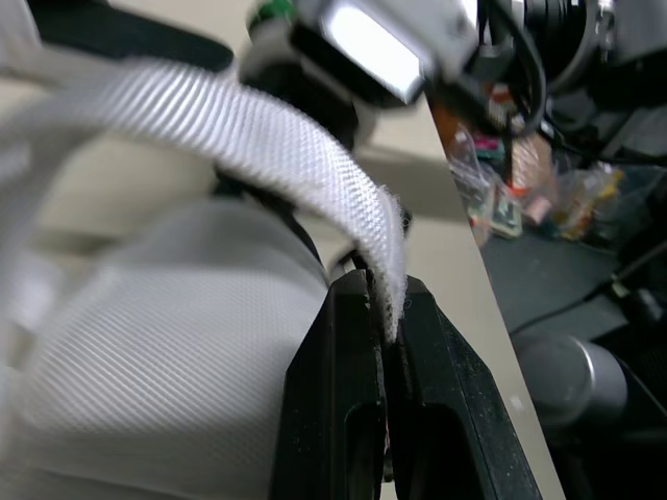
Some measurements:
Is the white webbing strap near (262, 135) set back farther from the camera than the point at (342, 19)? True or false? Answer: False.
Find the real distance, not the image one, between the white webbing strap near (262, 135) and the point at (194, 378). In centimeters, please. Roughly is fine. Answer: 5 centimeters.
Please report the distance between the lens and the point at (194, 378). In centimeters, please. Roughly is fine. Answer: 8 centimeters.
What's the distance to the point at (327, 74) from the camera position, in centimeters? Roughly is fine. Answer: 11 centimeters.
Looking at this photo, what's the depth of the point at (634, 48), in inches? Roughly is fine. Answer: 9 inches.
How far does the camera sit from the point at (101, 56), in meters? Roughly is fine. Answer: 0.25 meters.
